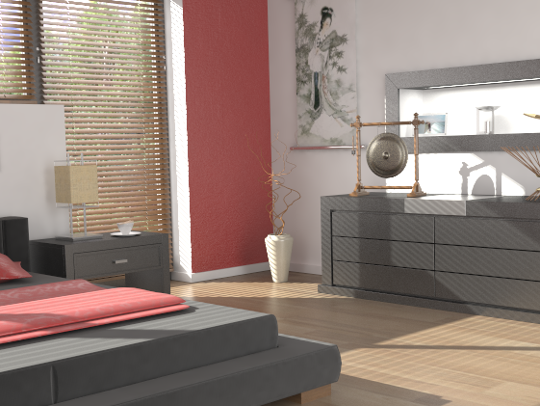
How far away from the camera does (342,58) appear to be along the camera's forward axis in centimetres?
584

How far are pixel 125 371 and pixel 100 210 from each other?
120 inches

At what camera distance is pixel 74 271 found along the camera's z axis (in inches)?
183

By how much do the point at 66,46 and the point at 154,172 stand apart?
103cm

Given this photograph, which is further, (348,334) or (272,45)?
(272,45)

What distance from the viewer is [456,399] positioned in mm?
3044

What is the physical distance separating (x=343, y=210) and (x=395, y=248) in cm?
46

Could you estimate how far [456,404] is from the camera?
2989 mm

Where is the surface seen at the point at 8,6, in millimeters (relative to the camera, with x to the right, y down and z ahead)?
(-1562, -1170, 5121)

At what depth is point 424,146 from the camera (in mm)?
5394

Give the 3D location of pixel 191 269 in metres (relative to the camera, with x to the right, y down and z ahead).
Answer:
(-0.55, 0.46, 5.91)

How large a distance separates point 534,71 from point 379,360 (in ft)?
6.90

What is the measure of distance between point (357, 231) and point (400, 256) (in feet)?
1.13

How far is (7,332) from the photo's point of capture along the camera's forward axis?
275 cm

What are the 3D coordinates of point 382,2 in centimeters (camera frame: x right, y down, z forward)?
(73, -130, 558)

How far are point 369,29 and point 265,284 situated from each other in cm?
183

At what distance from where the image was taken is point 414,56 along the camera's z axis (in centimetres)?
543

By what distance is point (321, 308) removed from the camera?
15.9ft

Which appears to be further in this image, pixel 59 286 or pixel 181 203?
pixel 181 203

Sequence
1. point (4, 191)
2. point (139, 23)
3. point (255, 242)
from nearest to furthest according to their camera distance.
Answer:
point (4, 191) < point (139, 23) < point (255, 242)

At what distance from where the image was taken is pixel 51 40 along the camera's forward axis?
17.4ft

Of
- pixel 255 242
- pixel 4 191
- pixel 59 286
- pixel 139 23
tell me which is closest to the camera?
pixel 59 286

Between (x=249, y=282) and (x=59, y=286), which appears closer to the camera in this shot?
(x=59, y=286)
